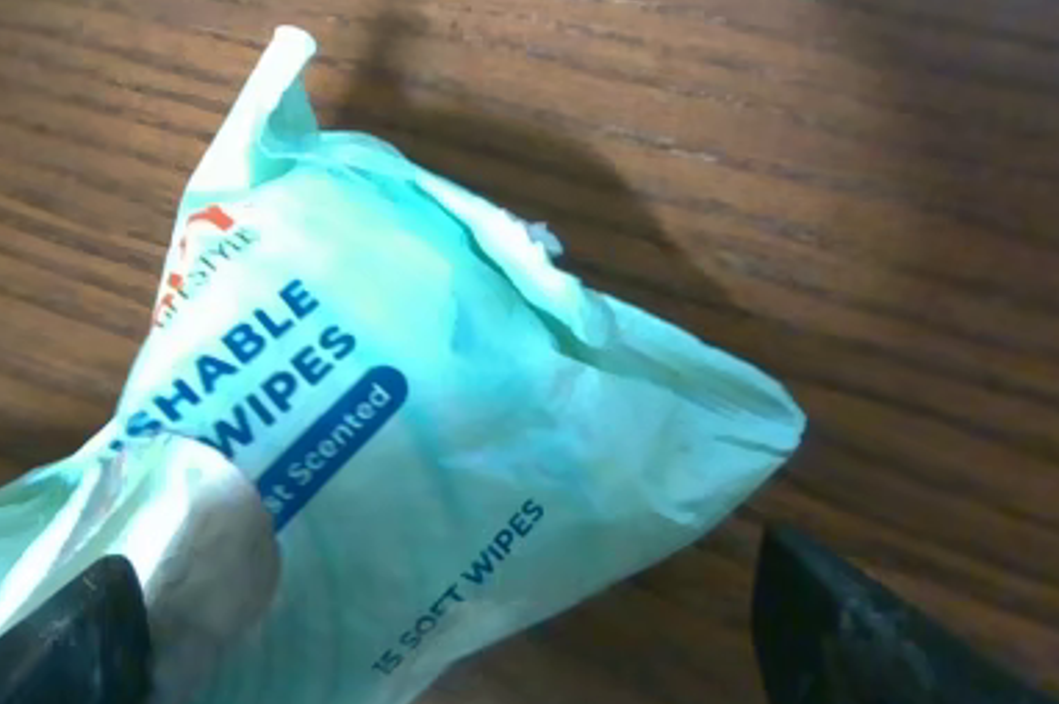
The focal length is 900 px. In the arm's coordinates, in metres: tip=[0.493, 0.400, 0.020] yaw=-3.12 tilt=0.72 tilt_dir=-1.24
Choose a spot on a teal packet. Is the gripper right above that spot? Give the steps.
Teal packet: pixel (422, 439)
Going straight down, the gripper lands at: (428, 627)
Error right in the image ≈ 0.002 m
Error up in the image ≈ 0.018 m
Image right, in the arm's axes = (cos(yaw), sin(yaw)) = (cos(-3.12), sin(-3.12)) = (-1.000, -0.022)
Image up, in the arm's axes = (-sin(yaw), cos(yaw)) = (0.022, -1.000)
Move = error right × image right + error up × image up = 0.002 × (-1.000, -0.022) + 0.018 × (0.022, -1.000) = (-0.002, -0.018) m
Target = tip + move = (0.493, 0.400) + (-0.002, -0.018) = (0.491, 0.382) m
Length of the move = √((-0.002)² + (-0.018)²) = 0.018 m
Lined up (within 0.02 m)? 0.018 < 0.02, so yes
